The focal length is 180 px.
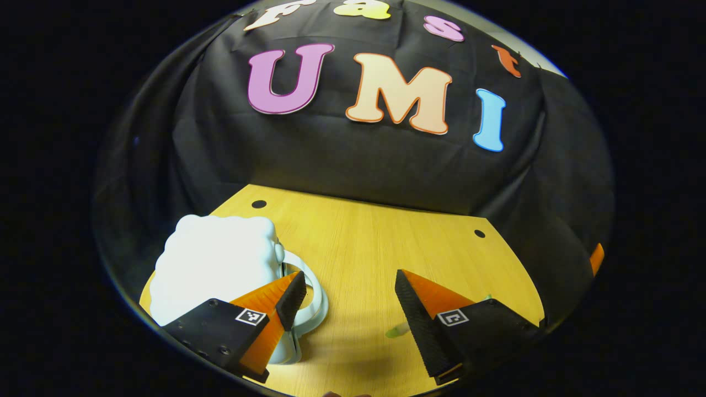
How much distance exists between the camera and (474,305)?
2.63 inches

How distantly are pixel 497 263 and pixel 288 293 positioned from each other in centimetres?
67.9

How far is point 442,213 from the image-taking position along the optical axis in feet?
2.241

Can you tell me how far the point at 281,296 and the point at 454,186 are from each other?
26.36 inches

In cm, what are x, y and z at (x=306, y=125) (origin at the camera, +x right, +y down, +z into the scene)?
(-14.9, -26.7, 49.8)

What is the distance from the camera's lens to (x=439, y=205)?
0.647 metres

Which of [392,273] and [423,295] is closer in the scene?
[423,295]

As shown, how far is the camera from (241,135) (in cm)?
51.2

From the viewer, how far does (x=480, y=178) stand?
1.818 feet

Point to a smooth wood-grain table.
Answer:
(375, 248)

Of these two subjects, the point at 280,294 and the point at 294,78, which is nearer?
the point at 280,294

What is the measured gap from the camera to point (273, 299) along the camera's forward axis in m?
0.091

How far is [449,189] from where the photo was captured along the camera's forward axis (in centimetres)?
60.1

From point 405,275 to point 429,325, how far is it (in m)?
0.065

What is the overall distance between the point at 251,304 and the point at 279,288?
3.1 centimetres

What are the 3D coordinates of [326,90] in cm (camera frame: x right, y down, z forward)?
(-8.0, -36.9, 42.1)

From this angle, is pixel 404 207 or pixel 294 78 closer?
pixel 294 78

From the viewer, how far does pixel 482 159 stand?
1.689 ft
